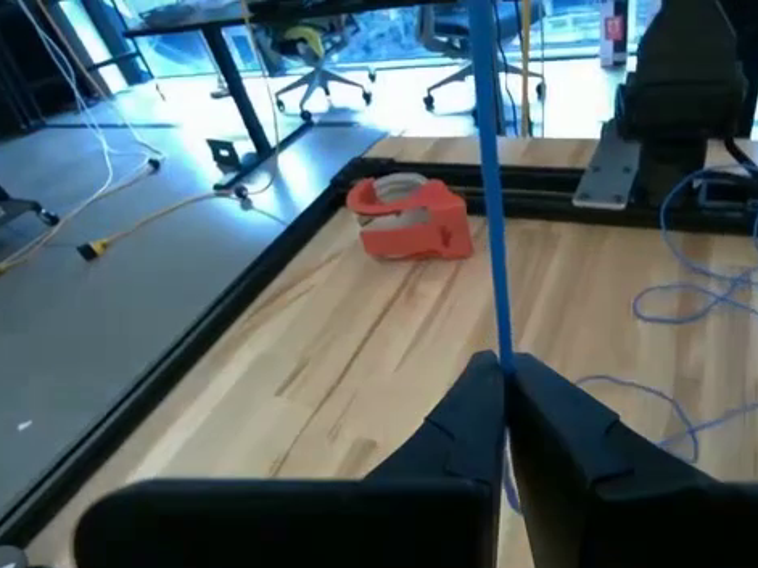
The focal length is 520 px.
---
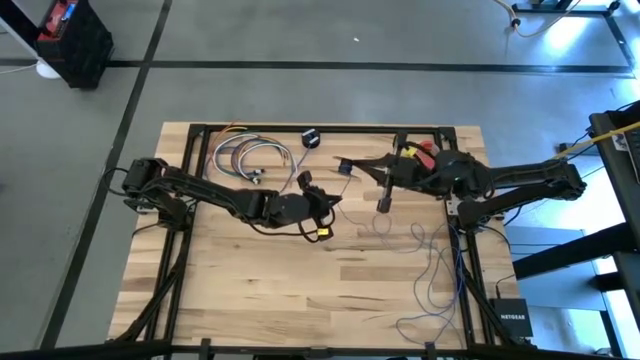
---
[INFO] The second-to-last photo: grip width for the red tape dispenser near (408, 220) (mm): 111
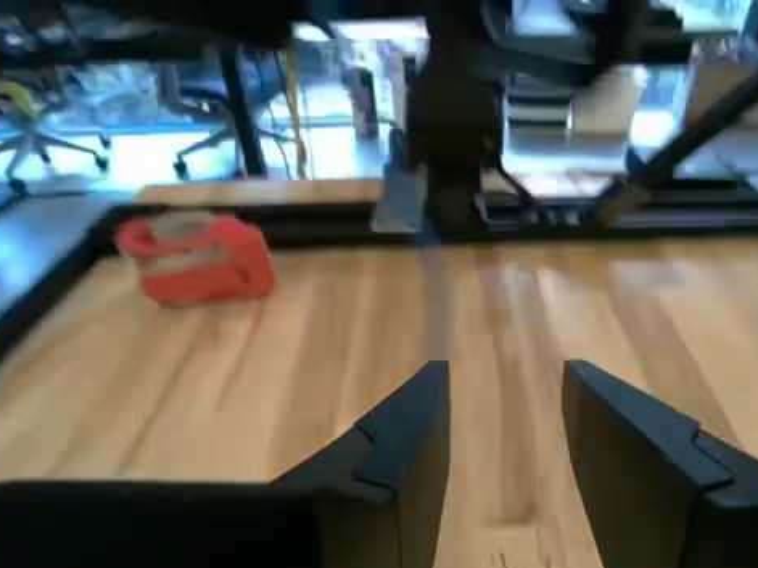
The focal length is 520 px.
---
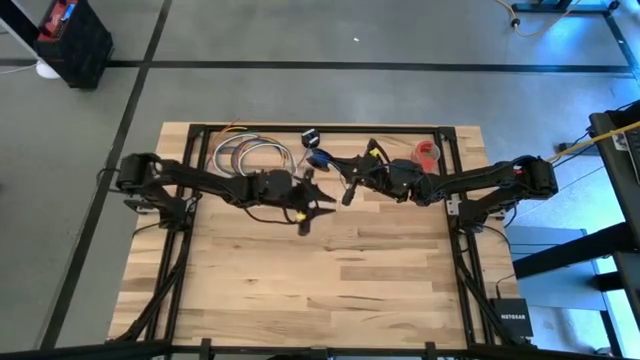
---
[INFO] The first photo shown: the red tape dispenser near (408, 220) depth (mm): 487
